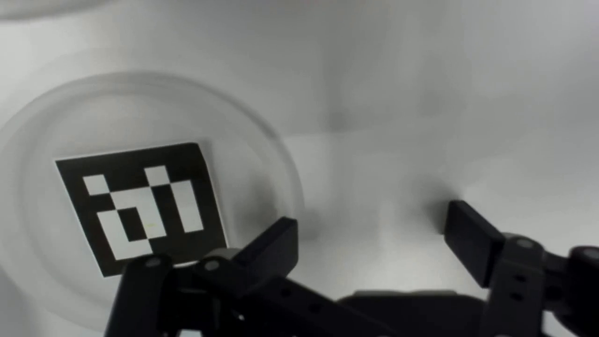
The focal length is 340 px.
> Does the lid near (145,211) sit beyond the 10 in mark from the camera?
No
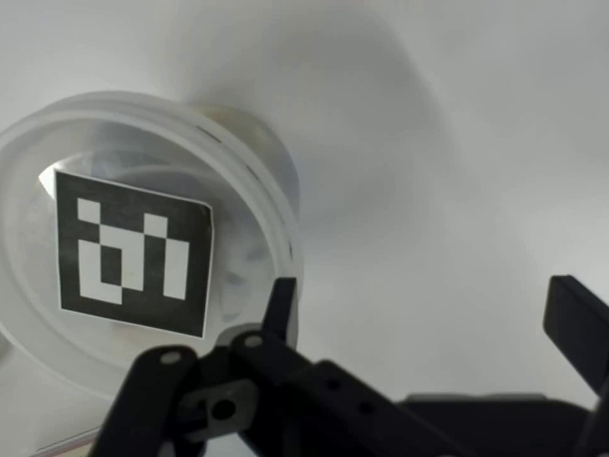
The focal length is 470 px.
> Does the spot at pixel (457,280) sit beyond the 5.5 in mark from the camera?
Yes
